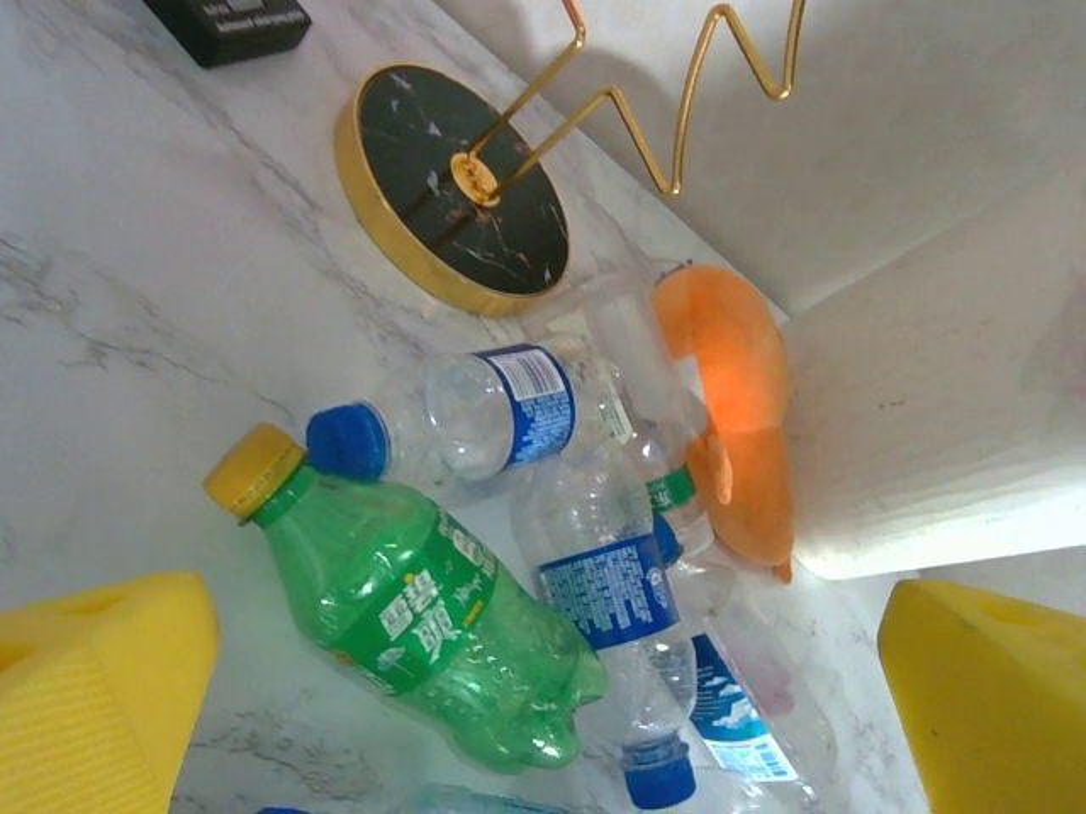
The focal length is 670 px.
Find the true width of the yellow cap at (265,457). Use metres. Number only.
0.018
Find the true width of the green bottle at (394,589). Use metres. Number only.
0.056
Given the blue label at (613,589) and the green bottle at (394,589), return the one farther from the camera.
blue label
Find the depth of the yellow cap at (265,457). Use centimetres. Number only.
20.5
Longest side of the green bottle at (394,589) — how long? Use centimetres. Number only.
14.9
